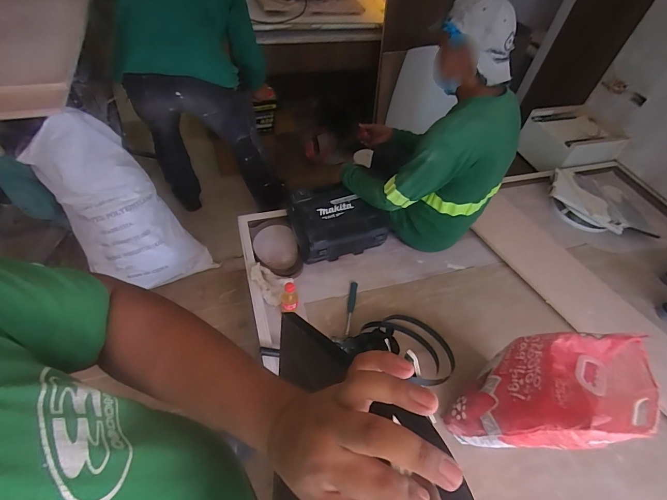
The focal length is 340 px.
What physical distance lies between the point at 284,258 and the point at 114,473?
1.11 m

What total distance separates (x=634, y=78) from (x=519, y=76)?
2.378 feet

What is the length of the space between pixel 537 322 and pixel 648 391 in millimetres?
519

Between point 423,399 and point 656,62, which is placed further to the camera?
point 656,62

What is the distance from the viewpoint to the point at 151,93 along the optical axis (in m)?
1.11

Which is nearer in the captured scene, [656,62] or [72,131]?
[72,131]

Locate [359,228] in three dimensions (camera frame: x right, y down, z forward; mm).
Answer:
(95, -78, 1245)

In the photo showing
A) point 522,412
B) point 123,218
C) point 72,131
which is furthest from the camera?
point 123,218

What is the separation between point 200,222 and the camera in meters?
1.99

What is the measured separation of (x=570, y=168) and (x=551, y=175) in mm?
183

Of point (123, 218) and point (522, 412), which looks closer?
point (522, 412)

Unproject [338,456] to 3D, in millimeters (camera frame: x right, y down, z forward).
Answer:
(3, 133, 219)

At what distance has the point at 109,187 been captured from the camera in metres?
1.24

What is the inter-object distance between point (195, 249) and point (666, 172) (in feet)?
7.11

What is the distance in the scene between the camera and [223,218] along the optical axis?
6.594 feet

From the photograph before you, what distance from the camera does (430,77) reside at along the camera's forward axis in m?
1.74

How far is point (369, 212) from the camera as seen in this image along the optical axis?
4.187 feet

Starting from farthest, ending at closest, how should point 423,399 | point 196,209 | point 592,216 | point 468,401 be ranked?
point 196,209 > point 592,216 > point 468,401 > point 423,399

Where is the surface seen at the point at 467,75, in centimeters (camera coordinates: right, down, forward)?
(39.6, -51.8, 101.1)

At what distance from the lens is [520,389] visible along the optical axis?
0.78m

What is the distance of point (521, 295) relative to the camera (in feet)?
4.11

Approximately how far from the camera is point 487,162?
3.410ft

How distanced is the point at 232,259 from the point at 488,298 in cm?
115.5
